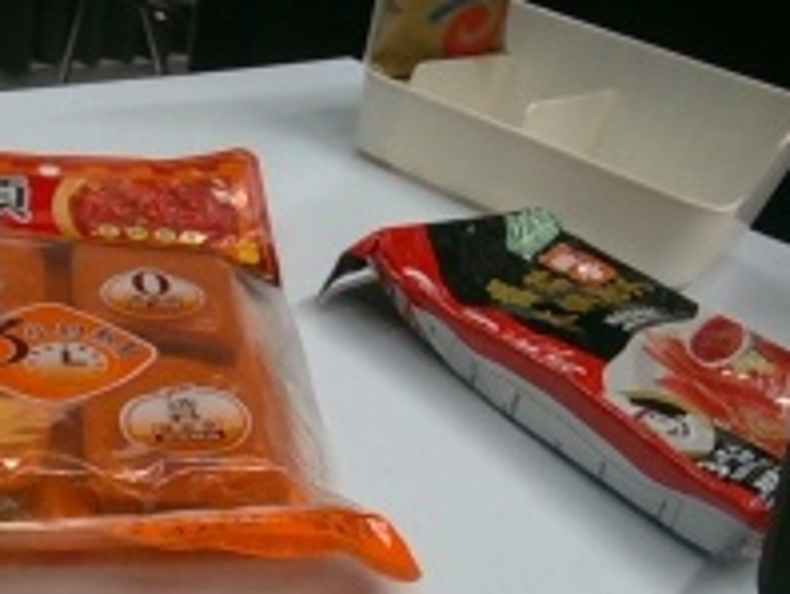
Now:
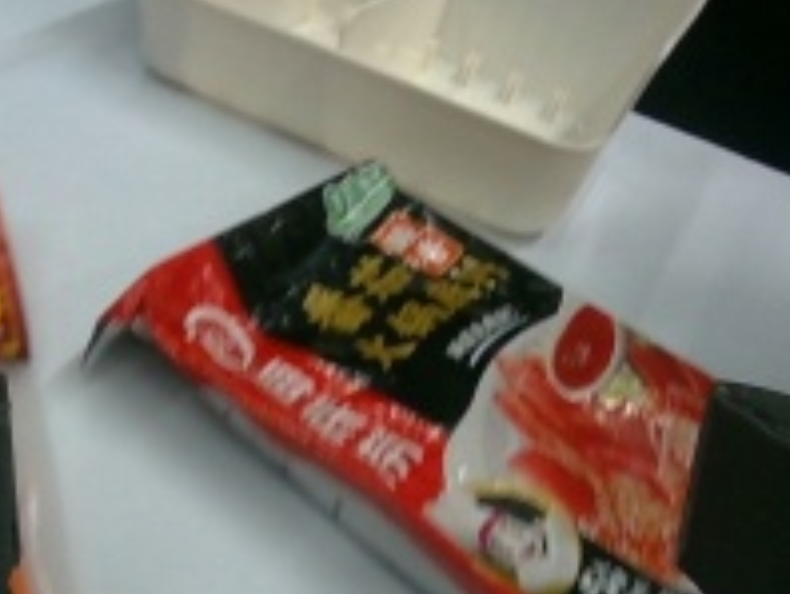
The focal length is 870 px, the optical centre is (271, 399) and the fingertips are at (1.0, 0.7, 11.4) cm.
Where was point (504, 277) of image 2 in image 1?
[651, 290]
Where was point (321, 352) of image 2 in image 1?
[503, 312]
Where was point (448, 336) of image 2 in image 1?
[605, 314]
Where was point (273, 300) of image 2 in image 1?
[464, 280]
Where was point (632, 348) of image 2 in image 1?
[758, 344]
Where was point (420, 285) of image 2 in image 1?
[581, 288]
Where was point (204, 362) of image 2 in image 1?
[420, 293]
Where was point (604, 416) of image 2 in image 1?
[733, 378]
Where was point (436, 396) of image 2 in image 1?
[595, 343]
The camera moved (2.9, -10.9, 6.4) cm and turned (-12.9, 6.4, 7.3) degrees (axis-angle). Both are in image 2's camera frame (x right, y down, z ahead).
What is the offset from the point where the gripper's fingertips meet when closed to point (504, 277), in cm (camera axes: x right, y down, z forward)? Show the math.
Match in image 1: (651, 290)
Lens distortion: small
With the camera's turn undone = (651, 290) rotated by (12.9, -6.4, -7.3) degrees = (530, 48)
Parallax in y = 48 - 277 = -229 px
Pixels from centre = 48 - 399 = -351 px
Depth = (focal length · move down - pixels from centre · move ahead) / parallax = (870 · (-10.9) - (-351) · 6.4) / (-229) = (-9483 - (-2246.4)) / (-229) = -7236.6 / (-229) = 31.6 cm
Right of the camera = (x - centre x) · depth / focal length = (504 - 271) · 31.6 / 870 = 8.5 cm
Down from the camera = (y - centre y) · depth / focal length = (277 - 399) · 31.6 / 870 = -4.4 cm
Offset = (right, down, depth) - fingertips = (8.5, -4.4, 31.6) - (1.0, 0.7, 11.4) = (7.5, -5.1, 20.2) cm
Would the fingertips close on that exact spot? no
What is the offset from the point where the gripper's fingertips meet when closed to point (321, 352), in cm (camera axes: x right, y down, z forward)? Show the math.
Match in image 1: (503, 312)
Lens distortion: small
With the camera's turn undone = (503, 312) rotated by (12.9, -6.4, -7.3) degrees = (385, 87)
Parallax in y = 87 - 352 = -265 px
Pixels from centre = 87 - 399 = -312 px
Depth = (focal length · move down - pixels from centre · move ahead) / parallax = (870 · (-10.9) - (-312) · 6.4) / (-265) = (-9483 - (-1996.8)) / (-265) = -7486.2 / (-265) = 28.2 cm
Right of the camera = (x - centre x) · depth / focal length = (321 - 271) · 28.2 / 870 = 1.6 cm
Down from the camera = (y - centre y) · depth / focal length = (352 - 399) · 28.2 / 870 = -1.5 cm
Offset = (right, down, depth) - fingertips = (1.6, -1.5, 28.2) - (1.0, 0.7, 11.4) = (0.6, -2.2, 16.8) cm
Would the fingertips close on that exact spot? no
